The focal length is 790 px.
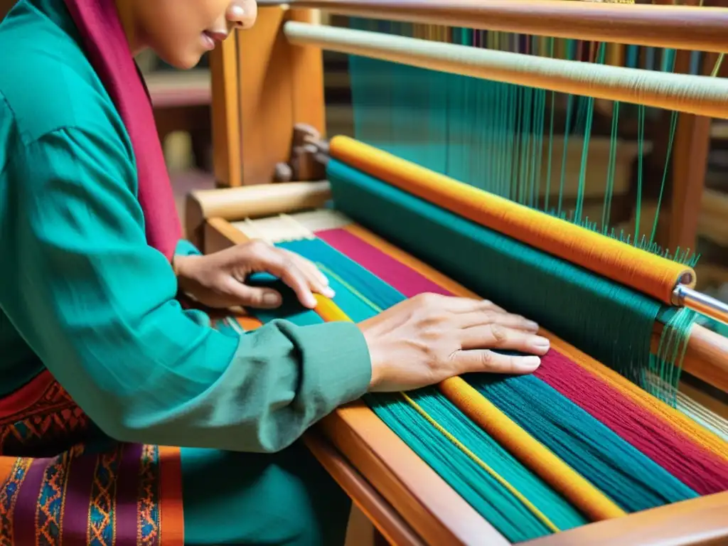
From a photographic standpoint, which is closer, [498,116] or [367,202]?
[498,116]

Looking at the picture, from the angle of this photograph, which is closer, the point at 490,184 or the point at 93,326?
the point at 93,326

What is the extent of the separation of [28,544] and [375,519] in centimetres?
40

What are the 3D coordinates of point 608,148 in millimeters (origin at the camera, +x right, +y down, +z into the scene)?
(399, -203, 1285)

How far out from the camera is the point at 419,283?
1.22m

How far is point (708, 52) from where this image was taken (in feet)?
4.09

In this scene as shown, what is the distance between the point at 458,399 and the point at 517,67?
46cm

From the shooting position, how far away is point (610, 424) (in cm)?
82

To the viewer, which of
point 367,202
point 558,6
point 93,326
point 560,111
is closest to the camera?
point 93,326

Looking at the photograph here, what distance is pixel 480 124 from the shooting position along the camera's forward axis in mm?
1282

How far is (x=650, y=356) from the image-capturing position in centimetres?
90

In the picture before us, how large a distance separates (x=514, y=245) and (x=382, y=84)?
1.95 ft

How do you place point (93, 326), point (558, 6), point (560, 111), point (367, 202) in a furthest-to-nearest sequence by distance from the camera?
point (367, 202)
point (560, 111)
point (558, 6)
point (93, 326)

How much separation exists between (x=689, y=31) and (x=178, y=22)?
544 millimetres

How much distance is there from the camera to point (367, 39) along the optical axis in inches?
55.5

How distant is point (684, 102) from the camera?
0.83 m

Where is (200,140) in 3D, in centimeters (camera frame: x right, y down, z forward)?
(-64, -52, 306)

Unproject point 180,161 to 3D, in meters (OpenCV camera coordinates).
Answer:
(-0.79, -0.48, 3.38)

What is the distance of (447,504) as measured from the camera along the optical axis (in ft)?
2.19

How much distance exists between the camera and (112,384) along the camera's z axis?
0.75m

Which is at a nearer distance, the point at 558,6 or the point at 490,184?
the point at 558,6

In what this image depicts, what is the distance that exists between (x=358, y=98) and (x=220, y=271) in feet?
2.00

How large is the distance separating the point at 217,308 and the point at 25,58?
1.74 ft
